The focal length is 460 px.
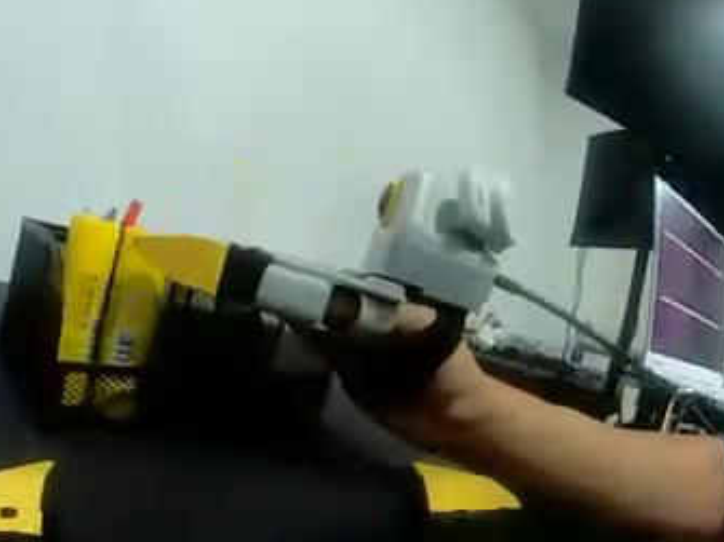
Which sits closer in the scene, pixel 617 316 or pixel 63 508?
pixel 63 508

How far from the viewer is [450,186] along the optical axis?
0.241 m

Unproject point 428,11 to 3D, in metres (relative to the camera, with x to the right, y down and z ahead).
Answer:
(0.232, -0.726, 1.157)

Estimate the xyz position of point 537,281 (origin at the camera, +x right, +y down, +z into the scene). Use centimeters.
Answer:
(93.8, 5.6, 230.6)

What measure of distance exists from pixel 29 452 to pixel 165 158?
555 millimetres

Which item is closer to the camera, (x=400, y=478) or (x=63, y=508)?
(x=63, y=508)

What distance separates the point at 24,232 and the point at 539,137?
89.53 inches

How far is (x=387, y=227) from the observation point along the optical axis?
249 millimetres

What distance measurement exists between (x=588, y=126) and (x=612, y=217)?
1246mm

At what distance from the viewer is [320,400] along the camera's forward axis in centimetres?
35.2

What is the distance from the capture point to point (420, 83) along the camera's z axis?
1152mm

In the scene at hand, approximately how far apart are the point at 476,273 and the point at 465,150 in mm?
1292

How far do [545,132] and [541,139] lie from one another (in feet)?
0.191

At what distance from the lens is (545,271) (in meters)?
2.339

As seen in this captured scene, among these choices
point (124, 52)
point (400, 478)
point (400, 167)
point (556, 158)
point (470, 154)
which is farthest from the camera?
point (556, 158)

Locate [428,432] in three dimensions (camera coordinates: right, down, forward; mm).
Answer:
(42, 92, 251)

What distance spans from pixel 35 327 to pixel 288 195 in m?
0.658

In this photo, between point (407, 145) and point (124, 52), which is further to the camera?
point (407, 145)

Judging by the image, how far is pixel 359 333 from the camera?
0.226m

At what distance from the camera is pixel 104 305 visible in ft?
0.708

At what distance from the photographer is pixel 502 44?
5.367 ft

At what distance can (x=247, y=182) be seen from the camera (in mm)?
762

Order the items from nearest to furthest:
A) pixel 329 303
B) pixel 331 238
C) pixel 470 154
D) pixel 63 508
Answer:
pixel 63 508 → pixel 329 303 → pixel 331 238 → pixel 470 154
